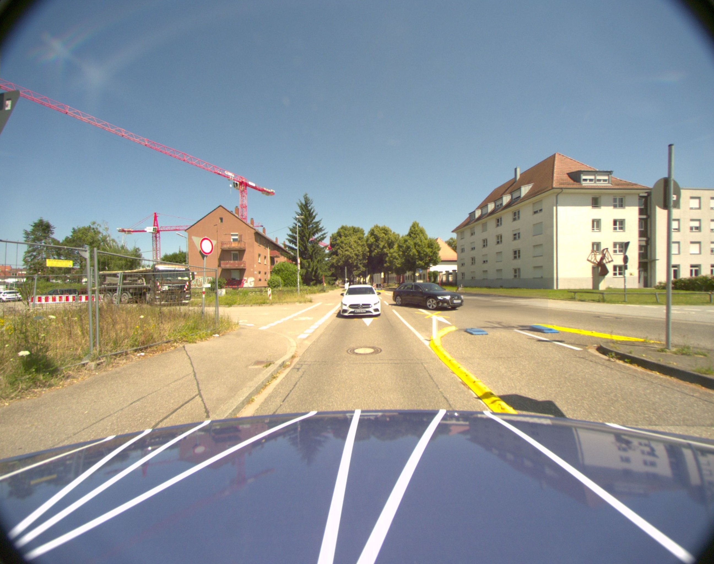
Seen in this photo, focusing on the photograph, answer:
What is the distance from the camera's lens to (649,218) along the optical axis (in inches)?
1197

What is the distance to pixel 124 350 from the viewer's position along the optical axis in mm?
4595

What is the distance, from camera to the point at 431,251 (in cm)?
4098

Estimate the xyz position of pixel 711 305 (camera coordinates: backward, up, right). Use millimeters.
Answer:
(-13380, -1121, 18850)

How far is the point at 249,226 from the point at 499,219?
125 feet

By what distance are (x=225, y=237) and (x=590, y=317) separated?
39981mm

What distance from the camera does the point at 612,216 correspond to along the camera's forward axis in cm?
2917

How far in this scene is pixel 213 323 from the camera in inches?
280

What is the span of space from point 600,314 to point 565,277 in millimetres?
21589

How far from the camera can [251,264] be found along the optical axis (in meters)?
36.9

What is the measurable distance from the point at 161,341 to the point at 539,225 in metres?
38.2

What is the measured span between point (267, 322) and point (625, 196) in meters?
41.7

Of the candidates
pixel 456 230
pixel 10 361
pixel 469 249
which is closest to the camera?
pixel 10 361

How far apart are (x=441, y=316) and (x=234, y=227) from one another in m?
34.9

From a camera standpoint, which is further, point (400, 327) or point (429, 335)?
point (400, 327)

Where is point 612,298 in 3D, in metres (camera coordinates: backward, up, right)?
(-16.85, -0.95, 17.06)

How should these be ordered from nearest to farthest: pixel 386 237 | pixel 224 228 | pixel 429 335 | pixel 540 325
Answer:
pixel 429 335 → pixel 540 325 → pixel 224 228 → pixel 386 237

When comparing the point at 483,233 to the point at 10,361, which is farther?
the point at 483,233

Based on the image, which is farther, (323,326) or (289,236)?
(289,236)

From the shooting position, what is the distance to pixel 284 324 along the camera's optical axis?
10329 mm

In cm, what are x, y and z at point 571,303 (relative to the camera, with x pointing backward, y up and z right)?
(-1571, -120, 1334)

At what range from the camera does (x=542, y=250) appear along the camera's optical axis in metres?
30.9

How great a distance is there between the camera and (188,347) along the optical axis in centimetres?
600
